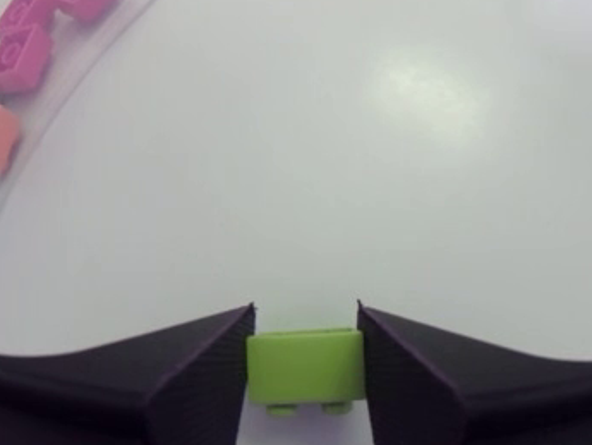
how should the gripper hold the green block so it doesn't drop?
firmly, by its opposite sides
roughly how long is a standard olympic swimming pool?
50 metres
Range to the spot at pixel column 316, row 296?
The z-distance from the camera to the spot at pixel column 316, row 296 is 13.2 cm.
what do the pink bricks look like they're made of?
plastic
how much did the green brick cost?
can't tell from the photo
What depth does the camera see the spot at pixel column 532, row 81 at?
Measured from the camera, the spot at pixel column 532, row 81 is 14.4 cm away.
